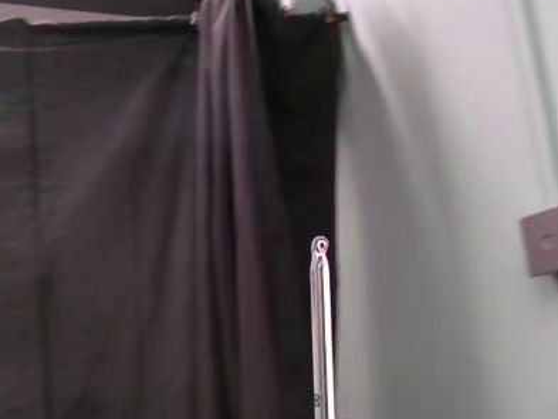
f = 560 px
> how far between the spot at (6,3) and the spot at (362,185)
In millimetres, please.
2246 mm
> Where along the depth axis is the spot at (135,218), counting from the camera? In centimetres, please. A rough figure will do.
121 cm
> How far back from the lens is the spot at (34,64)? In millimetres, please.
1259 mm
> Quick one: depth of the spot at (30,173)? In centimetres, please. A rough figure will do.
120 cm
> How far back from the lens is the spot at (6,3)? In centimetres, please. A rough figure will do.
271 cm
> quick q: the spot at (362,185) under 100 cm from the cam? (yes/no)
No
